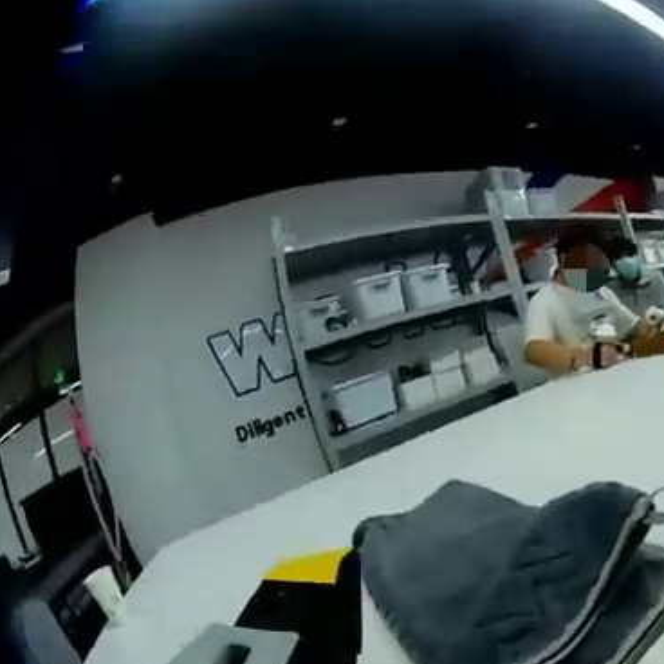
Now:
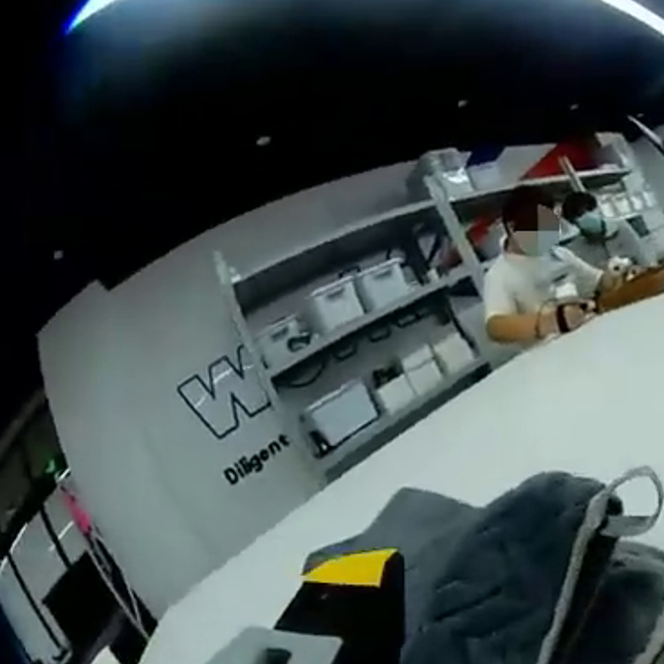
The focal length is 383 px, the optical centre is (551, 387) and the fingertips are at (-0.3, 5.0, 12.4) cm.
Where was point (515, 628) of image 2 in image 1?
[568, 582]
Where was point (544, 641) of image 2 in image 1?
[590, 592]
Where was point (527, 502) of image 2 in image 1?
[592, 499]
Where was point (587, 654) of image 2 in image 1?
[617, 603]
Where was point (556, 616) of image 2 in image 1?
[601, 576]
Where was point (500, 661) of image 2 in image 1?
[557, 602]
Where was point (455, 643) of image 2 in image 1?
[532, 586]
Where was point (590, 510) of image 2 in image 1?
[636, 508]
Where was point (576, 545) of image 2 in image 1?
[623, 529]
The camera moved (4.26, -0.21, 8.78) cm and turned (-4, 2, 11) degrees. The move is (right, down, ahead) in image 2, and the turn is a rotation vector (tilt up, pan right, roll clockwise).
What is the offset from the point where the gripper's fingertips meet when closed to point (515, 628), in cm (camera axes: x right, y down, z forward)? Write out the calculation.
In image 1: (568, 582)
Lens distortion: too large to triangulate
Depth ≈ 14.0 cm
Right of the camera ≈ -1.6 cm
Down from the camera ≈ 10.4 cm
From the fingertips = (right, down, depth) - fingertips = (-1.6, 10.4, 14.0) - (-0.3, 5.0, 12.4) = (-1.3, 5.4, 1.6) cm
Between the fingers? no
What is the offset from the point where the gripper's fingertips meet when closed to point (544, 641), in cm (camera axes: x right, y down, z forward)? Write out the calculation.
In image 1: (590, 592)
Lens distortion: too large to triangulate
Depth ≈ 13.5 cm
Right of the camera ≈ -0.3 cm
Down from the camera ≈ 10.7 cm
From the fingertips = (right, down, depth) - fingertips = (-0.3, 10.7, 13.5) - (-0.3, 5.0, 12.4) = (0.0, 5.7, 1.1) cm
Between the fingers? no
